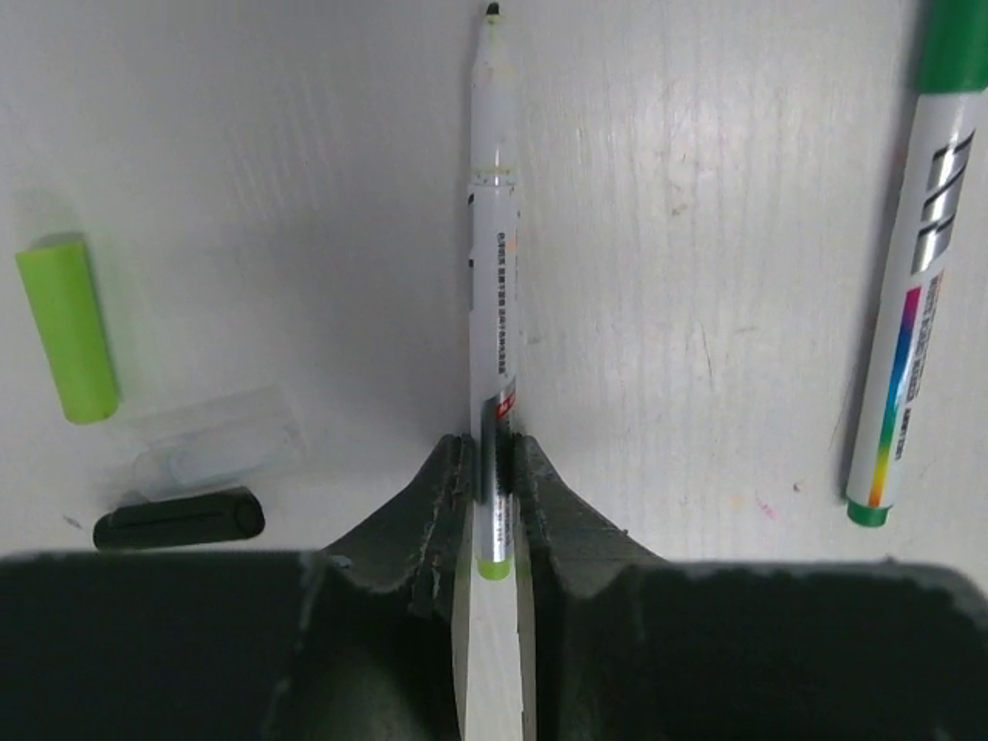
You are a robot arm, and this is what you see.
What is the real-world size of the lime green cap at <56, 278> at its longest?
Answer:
4.1 cm
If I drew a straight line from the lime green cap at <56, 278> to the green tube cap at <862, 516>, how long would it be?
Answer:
19.6 cm
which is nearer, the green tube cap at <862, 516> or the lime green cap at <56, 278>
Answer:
The lime green cap
